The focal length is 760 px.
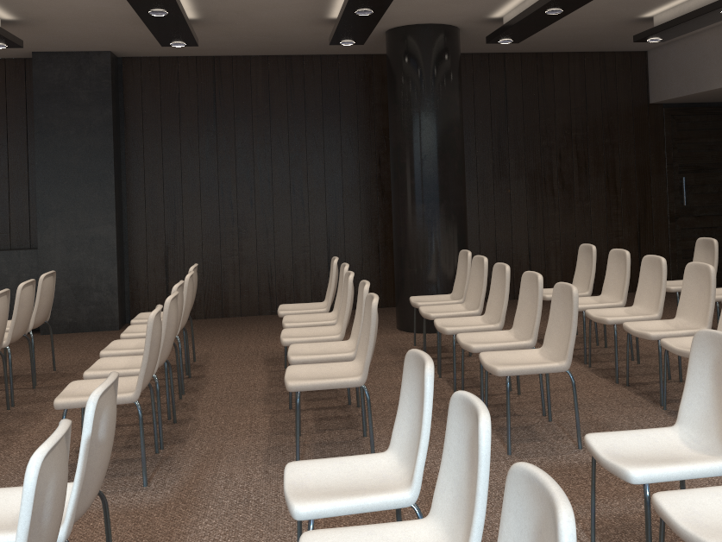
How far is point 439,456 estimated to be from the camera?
439 centimetres

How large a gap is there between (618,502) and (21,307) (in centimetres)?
442

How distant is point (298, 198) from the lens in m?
9.22

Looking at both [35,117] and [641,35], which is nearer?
[641,35]

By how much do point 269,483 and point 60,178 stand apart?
18.5 ft

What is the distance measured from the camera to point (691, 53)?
8571mm

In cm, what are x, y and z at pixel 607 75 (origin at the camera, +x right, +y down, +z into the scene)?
(322, -253, 953)

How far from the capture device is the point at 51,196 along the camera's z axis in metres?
8.50

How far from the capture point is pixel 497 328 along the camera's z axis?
18.4 feet

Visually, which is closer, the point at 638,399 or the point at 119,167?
the point at 638,399

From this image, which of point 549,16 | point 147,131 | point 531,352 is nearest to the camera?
point 531,352

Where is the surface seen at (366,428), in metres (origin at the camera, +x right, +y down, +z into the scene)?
(0.03, 0.95, 4.79)

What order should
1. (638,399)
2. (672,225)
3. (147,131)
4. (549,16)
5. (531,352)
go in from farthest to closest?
(672,225) → (147,131) → (549,16) → (638,399) → (531,352)

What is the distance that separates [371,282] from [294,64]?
9.35 ft

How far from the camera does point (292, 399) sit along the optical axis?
18.6 ft

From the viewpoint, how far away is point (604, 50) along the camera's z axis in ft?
30.9

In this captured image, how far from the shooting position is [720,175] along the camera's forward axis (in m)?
9.88

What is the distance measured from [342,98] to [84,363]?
4.24 metres

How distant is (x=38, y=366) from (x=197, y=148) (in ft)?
10.3

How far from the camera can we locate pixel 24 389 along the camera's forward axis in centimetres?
630

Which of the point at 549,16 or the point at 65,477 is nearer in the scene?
the point at 65,477

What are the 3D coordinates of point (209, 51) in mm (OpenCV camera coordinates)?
(-1772, -2547, 8606)

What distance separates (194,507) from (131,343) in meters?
2.01
